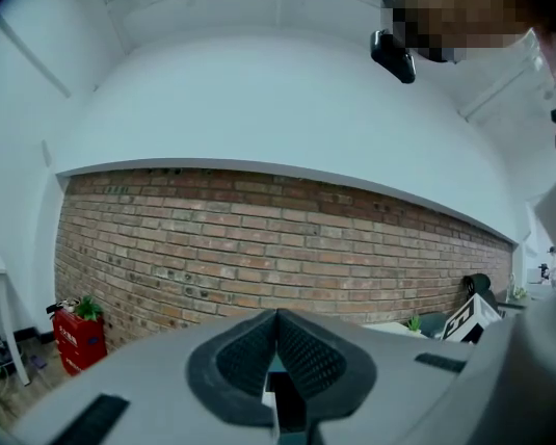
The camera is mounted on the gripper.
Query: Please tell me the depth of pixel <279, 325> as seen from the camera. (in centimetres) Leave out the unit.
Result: 9.7
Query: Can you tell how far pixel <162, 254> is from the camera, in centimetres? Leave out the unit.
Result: 63.3
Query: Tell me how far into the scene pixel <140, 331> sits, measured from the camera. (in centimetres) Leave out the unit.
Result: 53.6
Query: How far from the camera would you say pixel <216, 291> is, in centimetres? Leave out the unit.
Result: 62.0
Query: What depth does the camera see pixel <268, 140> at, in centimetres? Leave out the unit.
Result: 62.5
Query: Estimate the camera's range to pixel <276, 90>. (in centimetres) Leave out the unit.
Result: 69.7
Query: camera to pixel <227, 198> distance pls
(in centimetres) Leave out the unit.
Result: 70.9
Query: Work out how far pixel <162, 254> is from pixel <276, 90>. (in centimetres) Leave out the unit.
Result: 100.0
